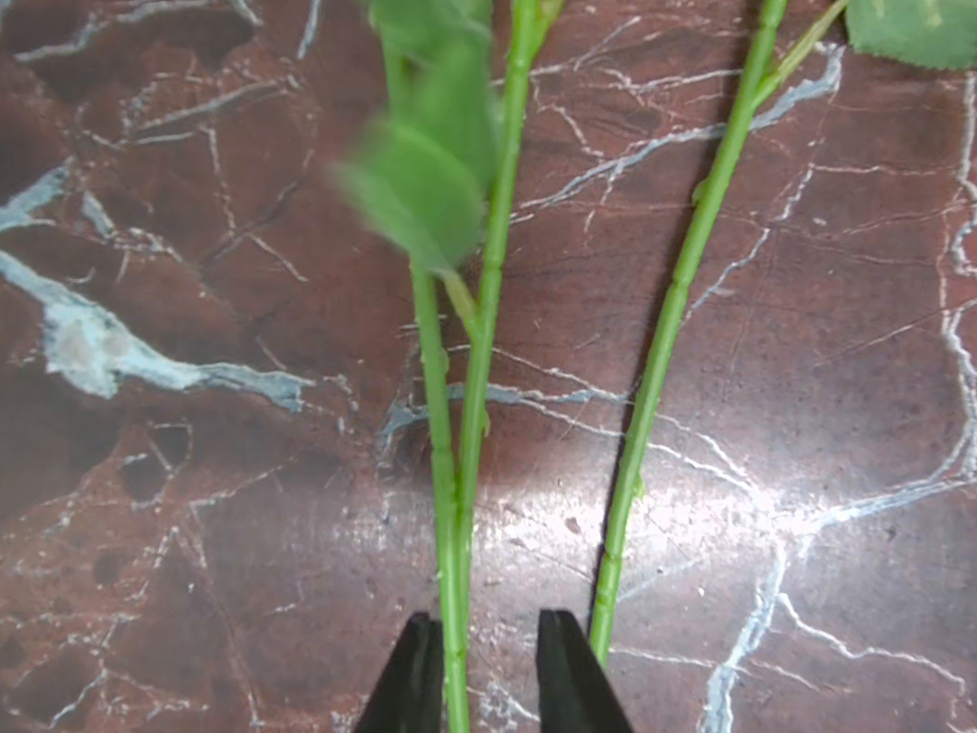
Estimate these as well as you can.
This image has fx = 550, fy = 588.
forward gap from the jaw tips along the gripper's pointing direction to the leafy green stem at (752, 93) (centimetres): 7
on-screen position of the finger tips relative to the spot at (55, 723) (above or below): above
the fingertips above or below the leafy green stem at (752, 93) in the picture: below
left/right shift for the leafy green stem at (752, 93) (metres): 0.06 to the right
